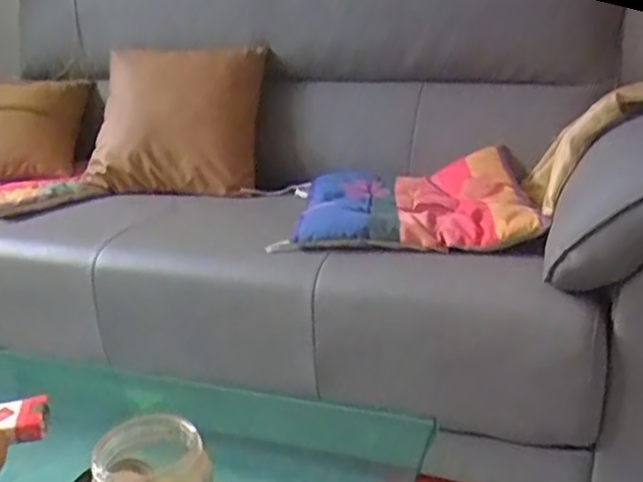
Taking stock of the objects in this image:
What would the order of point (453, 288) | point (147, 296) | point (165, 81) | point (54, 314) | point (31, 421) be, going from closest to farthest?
1. point (31, 421)
2. point (453, 288)
3. point (147, 296)
4. point (54, 314)
5. point (165, 81)

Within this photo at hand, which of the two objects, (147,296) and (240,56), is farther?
(240,56)

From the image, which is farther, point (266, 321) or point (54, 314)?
point (54, 314)

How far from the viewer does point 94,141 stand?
1.448 m

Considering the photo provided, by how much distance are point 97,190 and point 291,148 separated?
42.1 centimetres

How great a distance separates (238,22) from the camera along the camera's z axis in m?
1.405

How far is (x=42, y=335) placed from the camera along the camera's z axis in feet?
3.976

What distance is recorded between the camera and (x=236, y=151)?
1385 mm

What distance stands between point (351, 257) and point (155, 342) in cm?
37.7

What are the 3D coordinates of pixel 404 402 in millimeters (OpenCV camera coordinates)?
(124, 243, 997)

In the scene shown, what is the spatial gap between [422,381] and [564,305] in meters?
0.241

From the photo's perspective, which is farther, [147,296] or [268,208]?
[268,208]

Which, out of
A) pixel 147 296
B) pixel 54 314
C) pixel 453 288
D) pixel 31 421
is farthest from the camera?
pixel 54 314

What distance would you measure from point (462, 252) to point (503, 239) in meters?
0.074

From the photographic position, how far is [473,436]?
1022mm

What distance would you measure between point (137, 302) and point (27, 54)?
96.7 cm

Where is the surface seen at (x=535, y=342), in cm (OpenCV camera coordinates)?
(30.6, 14.5, 95.2)

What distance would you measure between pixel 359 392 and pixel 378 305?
13.5cm

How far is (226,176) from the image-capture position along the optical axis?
1385 mm

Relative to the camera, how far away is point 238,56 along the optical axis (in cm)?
136.4

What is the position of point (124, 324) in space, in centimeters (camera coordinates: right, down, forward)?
(-33.3, 14.1, 112.6)

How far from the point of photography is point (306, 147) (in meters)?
1.439

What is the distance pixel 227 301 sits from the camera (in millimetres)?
1038
